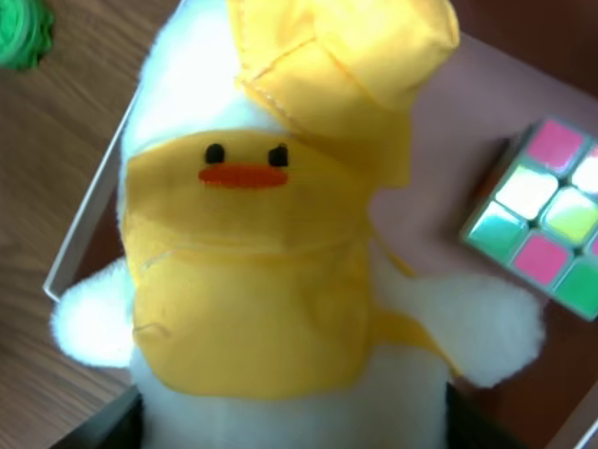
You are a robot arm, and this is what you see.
Give the horizontal offset in the image from the fingertips to the colour-tiled puzzle cube at pixel (575, 213).
0.106 meters to the right

From the tips of the fingers, how far forward along the approach axis is the colour-tiled puzzle cube at pixel (575, 213)?
0.088 meters

How much up-down offset separates the colour-tiled puzzle cube at pixel (575, 213) from the TCP's approach line in the tool frame?
0.007 meters up

